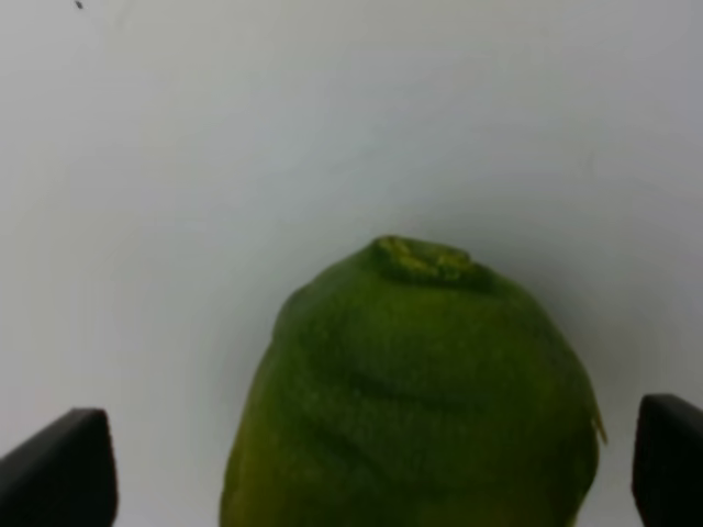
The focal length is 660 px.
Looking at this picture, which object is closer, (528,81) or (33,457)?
(33,457)

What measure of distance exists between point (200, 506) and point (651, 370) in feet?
0.351

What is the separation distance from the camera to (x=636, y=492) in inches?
4.67

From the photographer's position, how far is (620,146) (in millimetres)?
136

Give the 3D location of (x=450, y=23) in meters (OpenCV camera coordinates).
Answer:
(0.020, -0.049, 0.134)

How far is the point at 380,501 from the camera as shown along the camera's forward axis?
0.311 feet

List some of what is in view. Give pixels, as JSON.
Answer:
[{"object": "green fruit", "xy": [411, 384]}]

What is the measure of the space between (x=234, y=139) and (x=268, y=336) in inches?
1.73

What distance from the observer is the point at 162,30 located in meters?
0.139

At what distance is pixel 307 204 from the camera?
0.144 meters

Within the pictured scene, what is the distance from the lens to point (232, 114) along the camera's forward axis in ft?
0.464

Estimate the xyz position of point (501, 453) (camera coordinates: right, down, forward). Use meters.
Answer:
(0.022, 0.027, 0.096)

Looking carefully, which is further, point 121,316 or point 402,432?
point 121,316

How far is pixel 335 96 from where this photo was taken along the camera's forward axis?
13.9 cm

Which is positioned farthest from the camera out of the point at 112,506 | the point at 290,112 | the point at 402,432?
the point at 290,112

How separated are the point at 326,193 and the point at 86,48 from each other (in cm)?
5.9

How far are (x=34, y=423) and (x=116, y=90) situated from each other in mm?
80

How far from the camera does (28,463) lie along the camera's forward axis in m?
0.096
